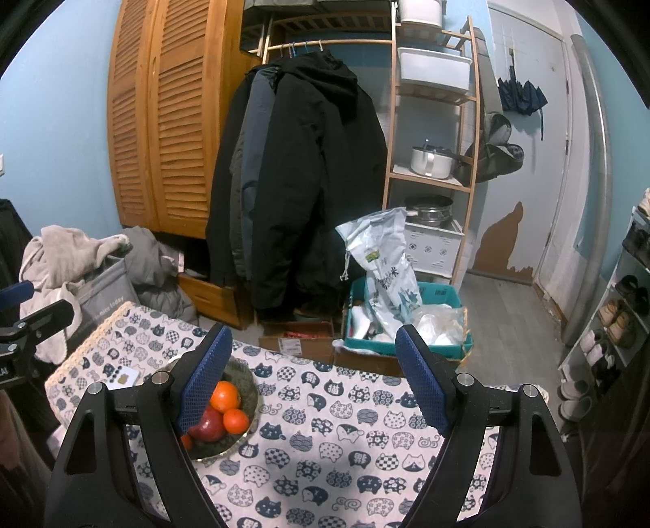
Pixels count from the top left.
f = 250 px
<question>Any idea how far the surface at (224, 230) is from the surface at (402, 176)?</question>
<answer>22.7 in</answer>
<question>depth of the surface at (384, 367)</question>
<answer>24.0 in</answer>
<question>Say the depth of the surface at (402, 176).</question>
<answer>28.6 in</answer>
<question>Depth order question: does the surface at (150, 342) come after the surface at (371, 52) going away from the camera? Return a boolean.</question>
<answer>false</answer>
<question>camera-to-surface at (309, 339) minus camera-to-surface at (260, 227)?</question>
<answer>8.0 in</answer>
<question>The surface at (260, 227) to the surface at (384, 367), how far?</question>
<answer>19.3 in</answer>
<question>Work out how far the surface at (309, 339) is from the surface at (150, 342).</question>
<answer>20.1 in</answer>
